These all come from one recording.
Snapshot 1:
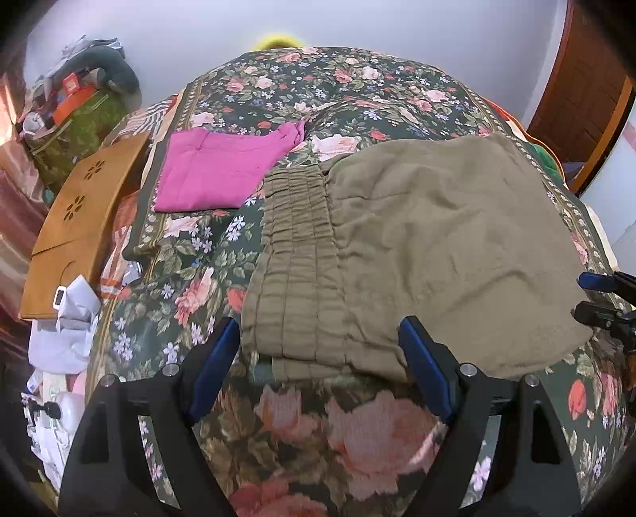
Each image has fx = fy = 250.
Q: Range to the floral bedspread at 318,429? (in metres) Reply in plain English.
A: Looking through the camera, the floral bedspread at 318,429 is about 0.104 m away.
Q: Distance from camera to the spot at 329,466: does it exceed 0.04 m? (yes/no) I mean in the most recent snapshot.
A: Yes.
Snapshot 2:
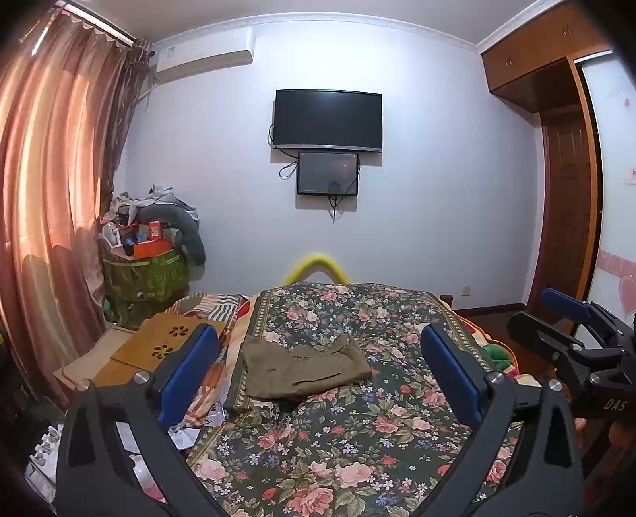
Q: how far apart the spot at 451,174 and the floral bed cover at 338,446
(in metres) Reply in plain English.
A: The spot at 451,174 and the floral bed cover at 338,446 sit about 1.879 m from each other.
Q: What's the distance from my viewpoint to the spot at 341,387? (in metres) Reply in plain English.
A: The spot at 341,387 is at a depth of 0.478 m.
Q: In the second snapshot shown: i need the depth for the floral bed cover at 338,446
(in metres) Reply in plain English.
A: The floral bed cover at 338,446 lies at roughly 0.315 m from the camera.
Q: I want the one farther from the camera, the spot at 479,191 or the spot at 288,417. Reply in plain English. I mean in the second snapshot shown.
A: Of the pair the spot at 479,191 and the spot at 288,417, the one farther out is the spot at 479,191.
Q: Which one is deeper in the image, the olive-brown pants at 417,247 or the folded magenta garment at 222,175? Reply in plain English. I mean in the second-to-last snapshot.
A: Comparing the folded magenta garment at 222,175 with the olive-brown pants at 417,247, the object at greater depth is the folded magenta garment.
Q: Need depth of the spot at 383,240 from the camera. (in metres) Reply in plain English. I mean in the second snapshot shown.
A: The camera sees the spot at 383,240 at a depth of 1.718 m.
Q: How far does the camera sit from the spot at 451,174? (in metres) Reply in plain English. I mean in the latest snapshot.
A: The z-distance from the camera to the spot at 451,174 is 1.607 m.
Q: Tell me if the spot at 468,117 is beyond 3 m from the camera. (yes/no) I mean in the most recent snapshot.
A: No.
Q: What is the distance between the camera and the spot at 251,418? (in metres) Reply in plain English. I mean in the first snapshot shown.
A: Seen from the camera, the spot at 251,418 lies at a depth of 0.110 m.
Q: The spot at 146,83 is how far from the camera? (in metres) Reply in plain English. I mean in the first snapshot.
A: The distance between the lens and the spot at 146,83 is 0.899 m.
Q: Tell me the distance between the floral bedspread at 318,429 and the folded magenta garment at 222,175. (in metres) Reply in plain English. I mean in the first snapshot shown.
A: In the real scene, the floral bedspread at 318,429 and the folded magenta garment at 222,175 are separated by 0.339 m, point to point.
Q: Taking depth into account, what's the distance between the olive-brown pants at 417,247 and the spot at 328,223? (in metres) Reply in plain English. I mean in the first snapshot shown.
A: The Euclidean distance from the olive-brown pants at 417,247 to the spot at 328,223 measures 0.062 m.
